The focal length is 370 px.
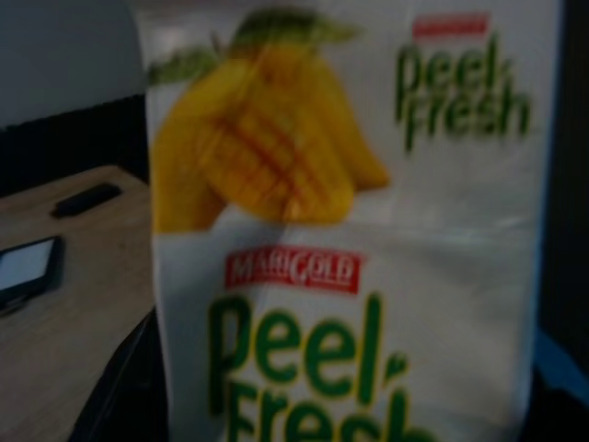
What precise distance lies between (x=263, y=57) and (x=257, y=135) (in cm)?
1.4

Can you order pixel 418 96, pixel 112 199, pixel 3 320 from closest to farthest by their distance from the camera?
pixel 418 96
pixel 3 320
pixel 112 199

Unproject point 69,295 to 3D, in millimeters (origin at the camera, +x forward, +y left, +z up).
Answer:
(436, 266, -93)

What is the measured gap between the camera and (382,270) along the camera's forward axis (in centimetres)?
6.2

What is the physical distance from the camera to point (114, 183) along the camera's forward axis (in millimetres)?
716

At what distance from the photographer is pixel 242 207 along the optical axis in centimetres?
6.4

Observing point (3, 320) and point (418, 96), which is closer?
point (418, 96)

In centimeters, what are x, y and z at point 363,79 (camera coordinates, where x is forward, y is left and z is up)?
(6.2, -1.1, 2.3)

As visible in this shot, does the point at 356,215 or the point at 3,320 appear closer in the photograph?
the point at 356,215

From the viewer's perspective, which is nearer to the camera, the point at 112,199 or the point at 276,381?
the point at 276,381

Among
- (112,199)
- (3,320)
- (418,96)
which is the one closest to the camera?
(418,96)

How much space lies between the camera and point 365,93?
6.2 centimetres

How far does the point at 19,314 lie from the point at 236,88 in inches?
18.36

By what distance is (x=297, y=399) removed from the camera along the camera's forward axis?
0.064 meters

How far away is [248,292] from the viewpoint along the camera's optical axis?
0.209 ft

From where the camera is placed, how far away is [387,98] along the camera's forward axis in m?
0.062

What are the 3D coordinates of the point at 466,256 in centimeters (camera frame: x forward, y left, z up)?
(6.1, -2.8, -0.7)

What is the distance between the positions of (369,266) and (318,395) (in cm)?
2.4

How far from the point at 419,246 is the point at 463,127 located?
21 mm

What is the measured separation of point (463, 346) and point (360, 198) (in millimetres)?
30

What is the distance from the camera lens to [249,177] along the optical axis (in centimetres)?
6.4

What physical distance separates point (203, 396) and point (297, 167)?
0.143ft

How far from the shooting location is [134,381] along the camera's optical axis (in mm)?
65
